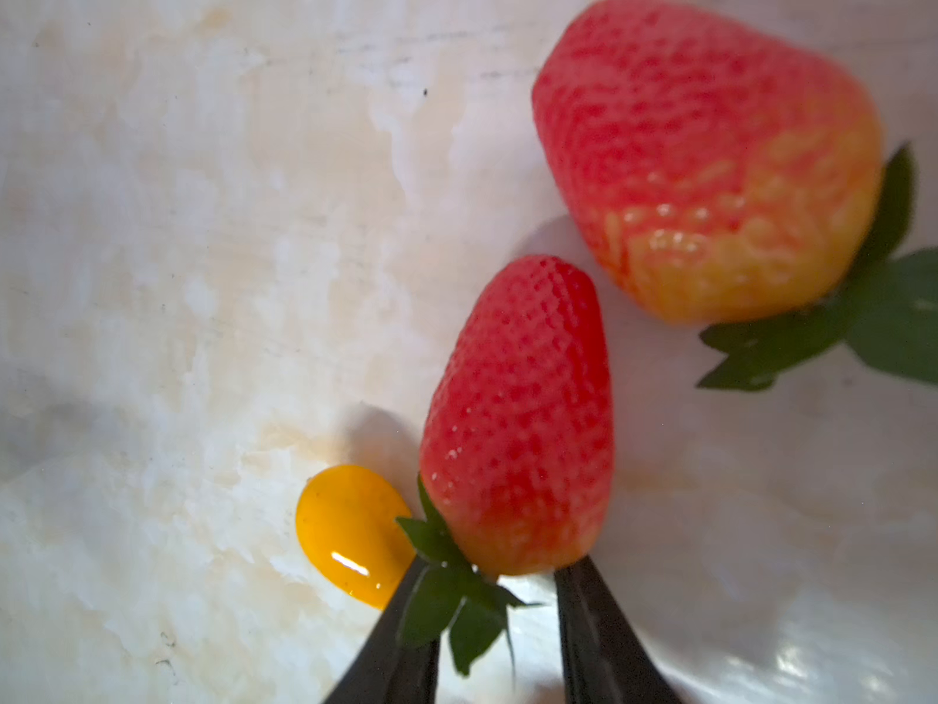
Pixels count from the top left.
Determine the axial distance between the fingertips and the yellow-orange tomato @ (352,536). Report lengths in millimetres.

5 millimetres

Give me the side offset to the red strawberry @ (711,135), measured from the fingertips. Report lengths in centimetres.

right 3.0 centimetres

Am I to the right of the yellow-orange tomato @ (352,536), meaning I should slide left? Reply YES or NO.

YES

